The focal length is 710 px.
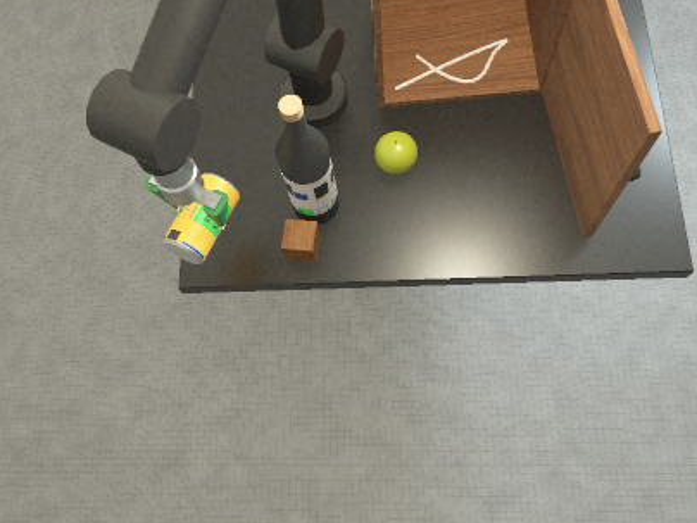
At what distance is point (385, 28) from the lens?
1.274 meters

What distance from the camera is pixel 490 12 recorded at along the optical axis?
4.161ft

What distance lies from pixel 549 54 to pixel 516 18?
0.170 m

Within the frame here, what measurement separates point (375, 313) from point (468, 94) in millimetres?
684

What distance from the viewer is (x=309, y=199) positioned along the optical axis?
107.1 centimetres

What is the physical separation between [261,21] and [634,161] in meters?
0.738

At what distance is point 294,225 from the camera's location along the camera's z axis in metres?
1.112

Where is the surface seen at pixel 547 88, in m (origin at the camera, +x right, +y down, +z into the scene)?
(0.323, -0.281, 1.181)

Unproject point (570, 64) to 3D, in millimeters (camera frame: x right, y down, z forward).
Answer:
(321, -286, 1055)

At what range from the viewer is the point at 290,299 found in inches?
69.80

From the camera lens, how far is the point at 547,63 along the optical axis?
114.1 cm

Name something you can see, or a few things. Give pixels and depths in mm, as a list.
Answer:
- bottle (306, 164): 980 mm
- can (199, 226): 994 mm
- block (301, 240): 1102 mm

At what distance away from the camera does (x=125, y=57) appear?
206.6 centimetres

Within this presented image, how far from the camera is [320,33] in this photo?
3.450 feet
